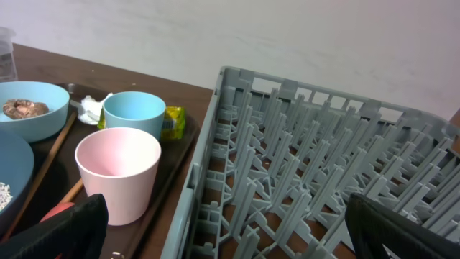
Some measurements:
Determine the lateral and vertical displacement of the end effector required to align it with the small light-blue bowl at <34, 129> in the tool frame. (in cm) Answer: Shift 25.9 centimeters left and 5.7 centimeters down.
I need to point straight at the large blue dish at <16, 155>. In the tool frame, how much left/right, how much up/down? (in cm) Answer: Move 23.3 centimeters left and 6.1 centimeters down.
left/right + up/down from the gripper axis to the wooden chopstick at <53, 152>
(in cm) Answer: You'd move 23.4 centimeters left and 8.6 centimeters down.
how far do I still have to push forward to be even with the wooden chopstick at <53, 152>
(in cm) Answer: About 19.4 centimeters.
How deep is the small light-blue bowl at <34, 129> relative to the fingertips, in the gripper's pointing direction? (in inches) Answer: Roughly 8.1 inches.
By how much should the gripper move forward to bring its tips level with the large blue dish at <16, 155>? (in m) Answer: Around 0.146 meters to go.
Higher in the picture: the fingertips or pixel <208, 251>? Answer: The fingertips are higher in the picture.
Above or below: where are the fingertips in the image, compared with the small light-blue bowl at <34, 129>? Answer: In the image, the fingertips are below the small light-blue bowl at <34, 129>.
